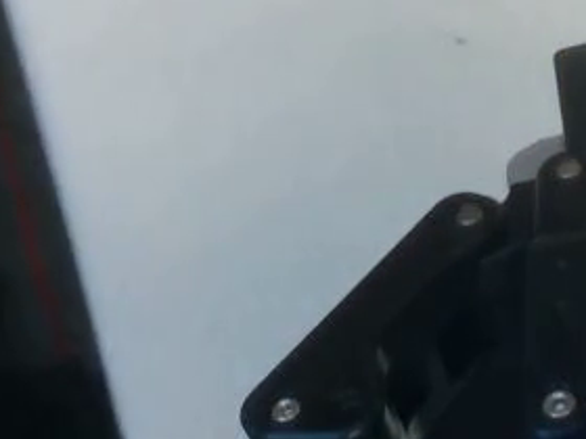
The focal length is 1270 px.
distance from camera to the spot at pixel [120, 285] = 57 centimeters.
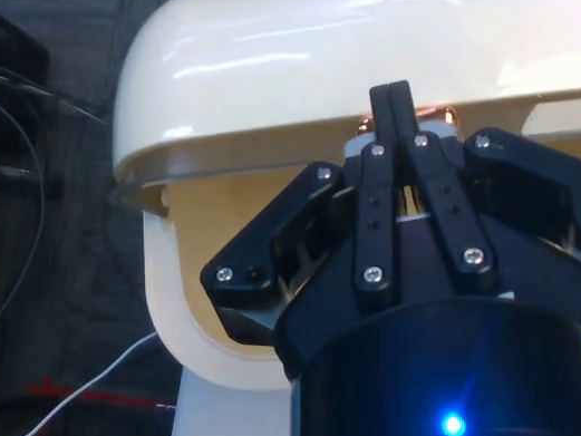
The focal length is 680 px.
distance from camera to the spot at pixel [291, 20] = 31 centimeters.
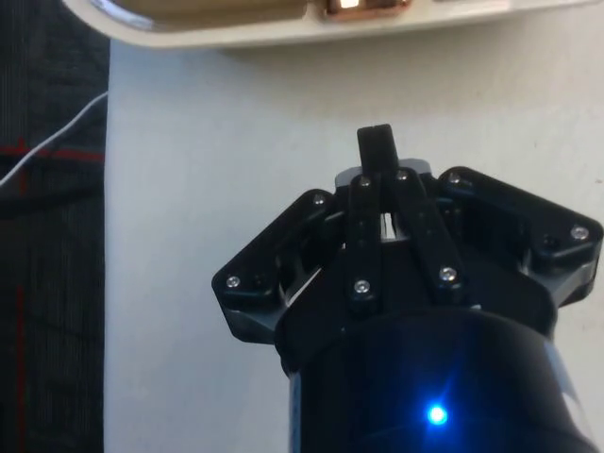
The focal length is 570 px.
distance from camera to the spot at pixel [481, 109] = 43 centimeters.
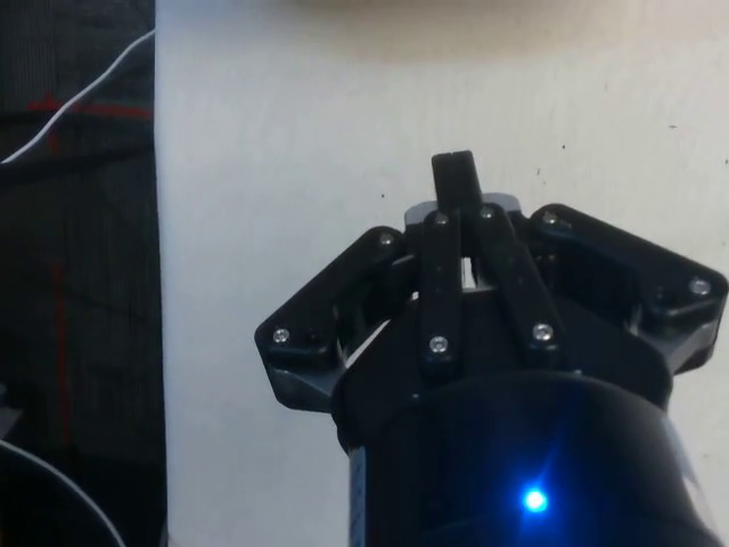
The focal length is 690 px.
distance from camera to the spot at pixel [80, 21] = 131 centimeters.
